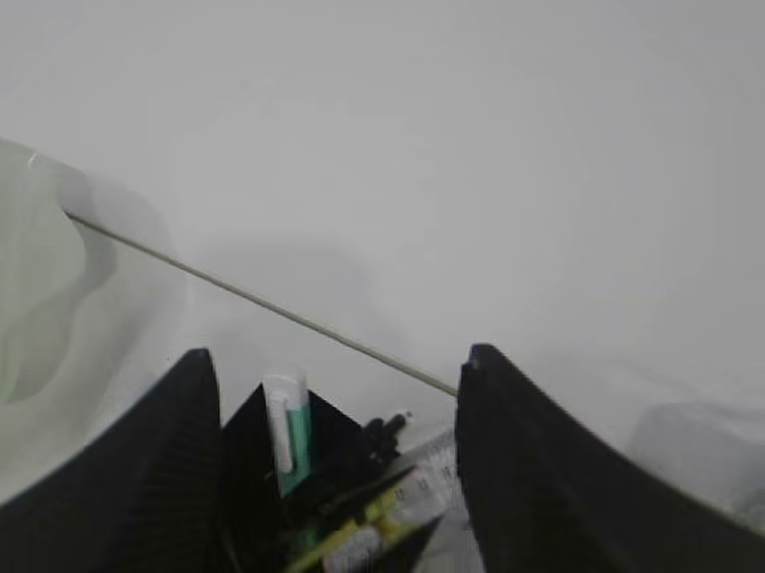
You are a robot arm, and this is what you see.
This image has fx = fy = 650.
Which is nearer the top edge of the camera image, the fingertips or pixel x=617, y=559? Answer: The fingertips.
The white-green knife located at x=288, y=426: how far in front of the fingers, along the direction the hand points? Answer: 0.077 m.
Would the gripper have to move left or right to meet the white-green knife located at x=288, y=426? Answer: Left.
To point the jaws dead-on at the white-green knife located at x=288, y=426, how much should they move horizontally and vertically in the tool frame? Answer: Left: 0.015 m; down: 0.081 m.
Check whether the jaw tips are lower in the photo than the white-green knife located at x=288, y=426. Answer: No.
